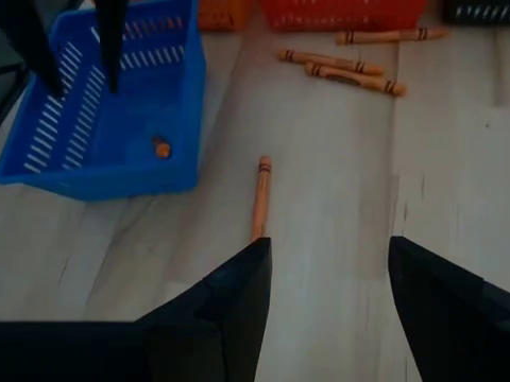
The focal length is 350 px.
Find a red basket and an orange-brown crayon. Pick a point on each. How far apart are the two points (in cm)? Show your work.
Red basket: at (293, 15), depth: about 29.1 cm
Orange-brown crayon: at (376, 84), depth: about 26.5 cm
Difference in the image plane: about 9.3 cm
Depth difference = 29.1 - 26.5 = 2.6 cm
Distance = sqrt(difference in the image plane^2 + depth difference^2) = sqrt(9.3^2 + 2.6^2) = 9.7 cm
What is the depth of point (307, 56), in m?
0.28
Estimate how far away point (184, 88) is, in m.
0.21
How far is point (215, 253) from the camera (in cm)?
22.2
